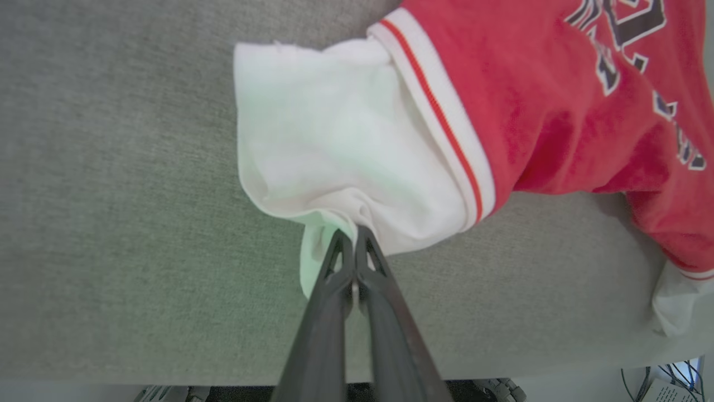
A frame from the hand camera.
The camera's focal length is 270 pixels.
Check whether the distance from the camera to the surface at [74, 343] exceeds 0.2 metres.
no
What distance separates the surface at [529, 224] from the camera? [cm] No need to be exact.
17
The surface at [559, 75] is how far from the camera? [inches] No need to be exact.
5
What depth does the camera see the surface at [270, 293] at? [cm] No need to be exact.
13
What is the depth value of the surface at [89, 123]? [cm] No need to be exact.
10
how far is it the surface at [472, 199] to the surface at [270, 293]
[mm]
103
